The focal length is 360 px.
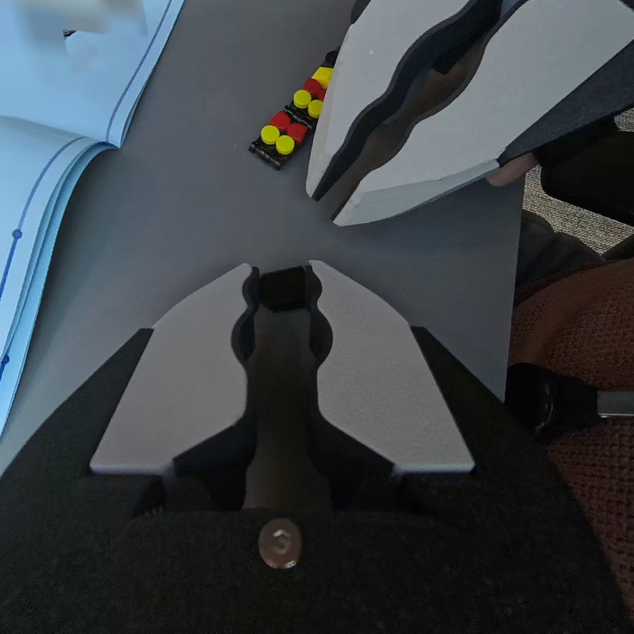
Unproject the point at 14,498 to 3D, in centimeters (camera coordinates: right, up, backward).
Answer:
(-4.8, -2.8, -5.6)

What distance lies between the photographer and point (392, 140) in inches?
6.72

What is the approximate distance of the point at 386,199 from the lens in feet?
0.409

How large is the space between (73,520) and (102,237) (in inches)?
4.71

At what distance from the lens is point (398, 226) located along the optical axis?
0.537 ft

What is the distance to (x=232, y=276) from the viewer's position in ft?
0.368

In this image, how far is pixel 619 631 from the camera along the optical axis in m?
0.052

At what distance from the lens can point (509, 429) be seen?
7.5 cm

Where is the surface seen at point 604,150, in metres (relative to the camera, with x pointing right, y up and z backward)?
(0.241, 0.145, -0.324)

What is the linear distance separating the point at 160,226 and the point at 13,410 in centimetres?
8.7

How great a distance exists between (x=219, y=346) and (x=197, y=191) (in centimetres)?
9.5

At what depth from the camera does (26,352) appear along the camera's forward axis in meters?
0.124

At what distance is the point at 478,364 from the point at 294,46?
0.173 metres

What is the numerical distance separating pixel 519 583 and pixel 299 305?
10.9 centimetres

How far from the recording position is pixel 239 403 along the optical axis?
2.91 inches

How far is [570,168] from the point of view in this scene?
12.75 inches

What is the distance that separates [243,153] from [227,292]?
0.283ft

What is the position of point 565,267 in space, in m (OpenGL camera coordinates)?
(0.184, 0.040, -0.290)
